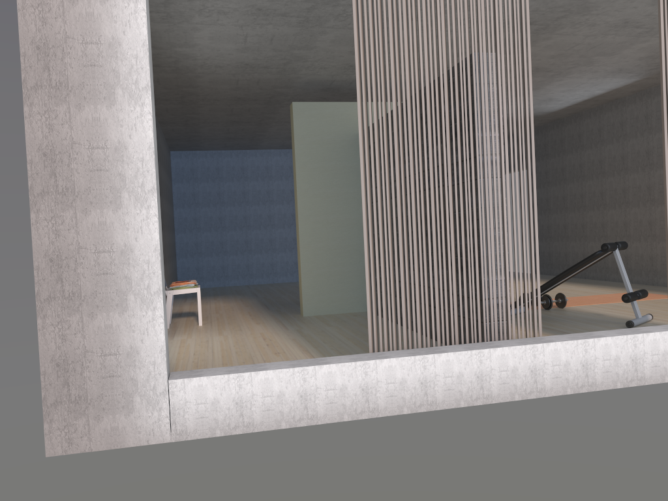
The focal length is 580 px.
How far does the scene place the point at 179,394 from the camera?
2887 mm

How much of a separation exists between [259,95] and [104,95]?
4.77m

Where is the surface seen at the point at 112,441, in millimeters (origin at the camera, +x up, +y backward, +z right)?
(-931, -2814, -1077)

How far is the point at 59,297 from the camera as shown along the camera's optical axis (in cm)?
275

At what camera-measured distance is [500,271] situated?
4040 mm

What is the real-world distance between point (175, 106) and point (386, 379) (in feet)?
19.1

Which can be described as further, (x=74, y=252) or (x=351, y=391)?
(x=351, y=391)

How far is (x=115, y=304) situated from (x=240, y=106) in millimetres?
5581

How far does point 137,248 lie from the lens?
2.83 metres

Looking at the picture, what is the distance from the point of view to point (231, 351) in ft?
16.0

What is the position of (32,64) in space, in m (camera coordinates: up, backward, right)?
(0.87, -2.71, -1.41)

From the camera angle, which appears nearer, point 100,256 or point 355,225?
point 100,256

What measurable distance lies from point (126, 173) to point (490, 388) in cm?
226

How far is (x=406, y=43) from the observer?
333 centimetres

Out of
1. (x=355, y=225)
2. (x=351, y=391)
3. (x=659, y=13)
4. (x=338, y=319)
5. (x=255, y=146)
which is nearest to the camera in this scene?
(x=351, y=391)

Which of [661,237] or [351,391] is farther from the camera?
[661,237]

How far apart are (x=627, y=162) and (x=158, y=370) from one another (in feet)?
26.1

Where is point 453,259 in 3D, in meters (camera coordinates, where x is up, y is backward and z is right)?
(-0.06, -3.41, 0.71)

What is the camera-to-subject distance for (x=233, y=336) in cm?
562

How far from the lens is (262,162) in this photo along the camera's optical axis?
39.1ft

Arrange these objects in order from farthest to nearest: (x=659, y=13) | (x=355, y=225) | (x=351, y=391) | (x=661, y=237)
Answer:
(x=661, y=237) > (x=355, y=225) > (x=659, y=13) > (x=351, y=391)

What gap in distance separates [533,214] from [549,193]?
67 centimetres

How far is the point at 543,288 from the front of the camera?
5688 mm
